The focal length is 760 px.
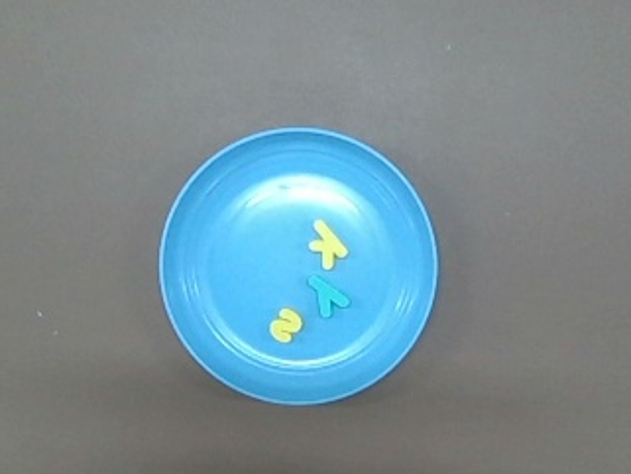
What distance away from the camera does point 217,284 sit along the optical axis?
0.558m

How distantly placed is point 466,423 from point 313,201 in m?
0.203

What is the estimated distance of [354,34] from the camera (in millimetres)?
560

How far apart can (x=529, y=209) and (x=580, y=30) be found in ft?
0.435

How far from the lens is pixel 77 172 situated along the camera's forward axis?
568 millimetres

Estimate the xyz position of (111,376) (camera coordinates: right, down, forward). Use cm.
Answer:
(-15.5, 10.6, 57.2)

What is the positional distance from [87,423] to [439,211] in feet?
1.019

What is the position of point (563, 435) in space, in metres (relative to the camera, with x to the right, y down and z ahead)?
(0.187, 0.150, 0.565)

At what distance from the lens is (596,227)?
0.561 metres

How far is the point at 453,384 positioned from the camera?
22.29 inches

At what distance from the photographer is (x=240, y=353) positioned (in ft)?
1.826

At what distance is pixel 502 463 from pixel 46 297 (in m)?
0.367

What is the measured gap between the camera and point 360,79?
561 mm

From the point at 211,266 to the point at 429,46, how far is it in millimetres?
224

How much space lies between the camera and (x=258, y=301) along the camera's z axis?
22.01 inches

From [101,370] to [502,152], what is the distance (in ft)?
1.116

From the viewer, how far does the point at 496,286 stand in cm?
56.3

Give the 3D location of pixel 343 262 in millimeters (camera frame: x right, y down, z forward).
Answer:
(20, 19, 557)
